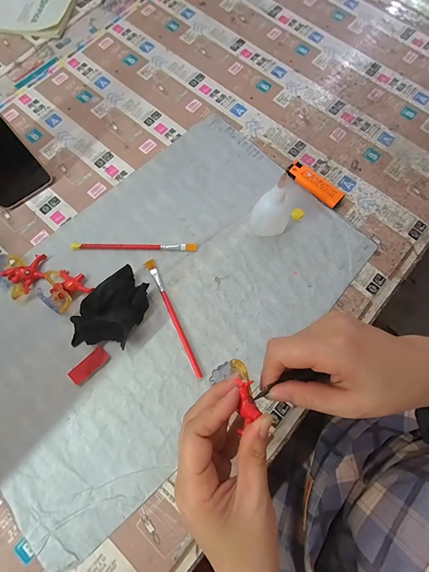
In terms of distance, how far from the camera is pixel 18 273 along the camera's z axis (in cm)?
33.5

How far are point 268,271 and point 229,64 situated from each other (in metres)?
0.341

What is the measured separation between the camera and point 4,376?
31.6 cm

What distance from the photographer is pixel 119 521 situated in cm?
27.6

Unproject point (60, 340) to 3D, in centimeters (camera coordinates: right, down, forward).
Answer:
(-17.8, 6.3, 33.1)

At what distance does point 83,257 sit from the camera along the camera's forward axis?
354mm

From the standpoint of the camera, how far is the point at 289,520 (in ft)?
1.112

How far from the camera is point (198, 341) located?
0.327m

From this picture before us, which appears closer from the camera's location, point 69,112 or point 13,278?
point 13,278

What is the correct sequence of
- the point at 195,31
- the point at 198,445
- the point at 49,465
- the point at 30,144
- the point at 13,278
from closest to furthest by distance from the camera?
the point at 198,445, the point at 49,465, the point at 13,278, the point at 30,144, the point at 195,31

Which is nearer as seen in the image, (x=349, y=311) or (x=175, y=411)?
(x=175, y=411)

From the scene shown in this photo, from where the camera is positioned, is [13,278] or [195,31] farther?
[195,31]

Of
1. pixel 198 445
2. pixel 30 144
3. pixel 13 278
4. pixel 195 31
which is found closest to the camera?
pixel 198 445

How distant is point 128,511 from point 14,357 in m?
0.204

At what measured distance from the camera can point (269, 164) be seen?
393 mm

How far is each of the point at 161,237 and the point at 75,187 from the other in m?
0.142

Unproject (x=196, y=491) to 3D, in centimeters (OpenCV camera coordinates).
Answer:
(-1.1, 12.1, 16.8)

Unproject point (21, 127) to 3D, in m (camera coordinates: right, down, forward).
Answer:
(-0.279, -0.230, 0.413)

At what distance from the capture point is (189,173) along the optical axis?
39.0 centimetres

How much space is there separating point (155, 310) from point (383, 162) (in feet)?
1.198

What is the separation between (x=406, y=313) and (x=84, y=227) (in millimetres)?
1145

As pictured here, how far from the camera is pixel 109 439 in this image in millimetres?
296

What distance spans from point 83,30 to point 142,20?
0.095 meters
